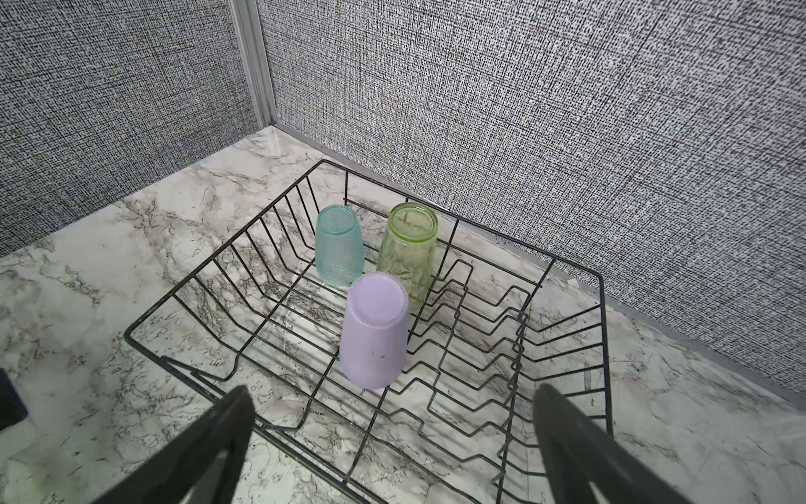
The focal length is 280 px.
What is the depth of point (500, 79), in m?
0.442
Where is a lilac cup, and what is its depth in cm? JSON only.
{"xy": [376, 316], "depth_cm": 26.2}
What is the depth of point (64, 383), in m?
0.337
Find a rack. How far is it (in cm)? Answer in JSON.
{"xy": [435, 438], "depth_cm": 34.1}
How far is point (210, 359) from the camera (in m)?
0.371
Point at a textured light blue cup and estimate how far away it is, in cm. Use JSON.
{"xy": [340, 240], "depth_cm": 37.3}
